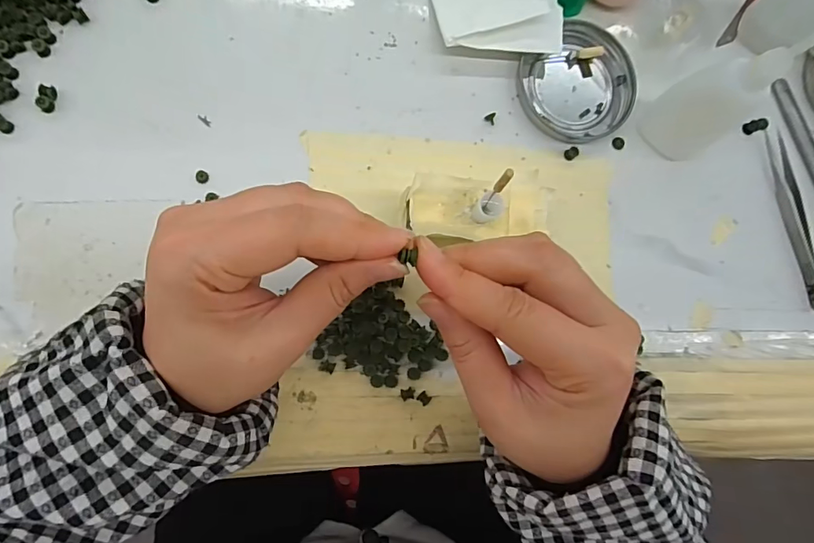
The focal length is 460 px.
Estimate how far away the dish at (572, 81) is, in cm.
30.4
